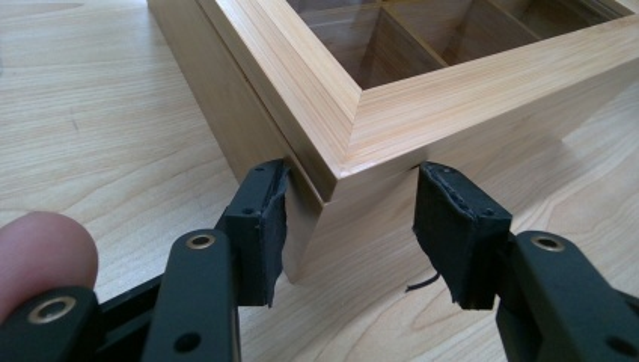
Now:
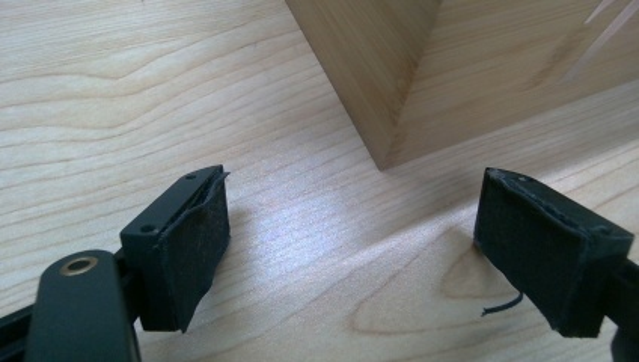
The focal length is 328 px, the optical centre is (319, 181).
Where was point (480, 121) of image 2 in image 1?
[361, 241]
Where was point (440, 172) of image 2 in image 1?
[337, 279]
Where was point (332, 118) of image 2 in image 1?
hidden
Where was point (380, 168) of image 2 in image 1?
[292, 280]
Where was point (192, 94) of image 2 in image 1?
[132, 224]
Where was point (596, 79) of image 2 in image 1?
hidden
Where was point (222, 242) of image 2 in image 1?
on the gripper
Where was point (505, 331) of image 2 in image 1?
out of view
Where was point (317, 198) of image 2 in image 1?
[245, 312]
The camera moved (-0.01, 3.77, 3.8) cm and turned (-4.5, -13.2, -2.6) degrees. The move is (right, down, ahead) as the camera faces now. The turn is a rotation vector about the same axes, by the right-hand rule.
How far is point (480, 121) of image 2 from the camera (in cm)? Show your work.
In image 1: (361, 241)
Lens distortion: small
Without the rotation = (361, 241) rotated by (4.5, 13.2, 2.6) degrees = (438, 221)
Disparity in y = 221 - 121 = 100 px
Pixels from centre = 221 - 181 = 40 px
Depth = (focal length · move down - pixels from centre · move ahead) / disparity = (328 · 3.77 - 40 · 3.8) / 100 = (1236.56 - 152) / 100 = 1084.56 / 100 = 10.8 cm
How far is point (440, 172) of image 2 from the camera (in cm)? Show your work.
In image 1: (337, 279)
Lens distortion: small
Without the rotation = (337, 279) rotated by (4.5, 13.2, 2.6) degrees = (410, 257)
Disparity in y = 257 - 172 = 85 px
Pixels from centre = 257 - 181 = 76 px
Depth = (focal length · move down - pixels from centre · move ahead) / disparity = (328 · 3.77 - 76 · 3.8) / 85 = (1236.56 - 288.8) / 85 = 947.76 / 85 = 11.2 cm
